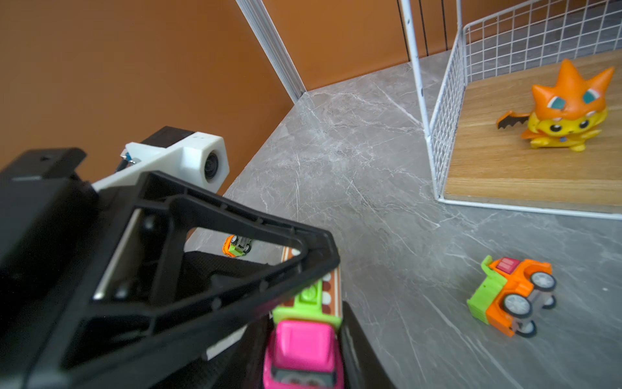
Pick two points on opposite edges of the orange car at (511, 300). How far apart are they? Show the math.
True size ≈ 4.7 cm
Endpoints: (500, 330), (528, 259)
Size in pixels = √((528 − 500)² + (330 − 259)²) = 76 px
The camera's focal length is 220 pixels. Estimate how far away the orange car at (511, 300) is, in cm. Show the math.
Depth = focal length × true size / size in pixels = 220 × 4.7 / 76 = 13.6 cm
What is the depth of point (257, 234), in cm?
8.8
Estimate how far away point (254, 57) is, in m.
0.605
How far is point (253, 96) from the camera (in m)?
0.607
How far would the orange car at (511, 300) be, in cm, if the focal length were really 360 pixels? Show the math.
Depth = focal length × true size / size in pixels = 360 × 4.7 / 76 = 22.3 cm
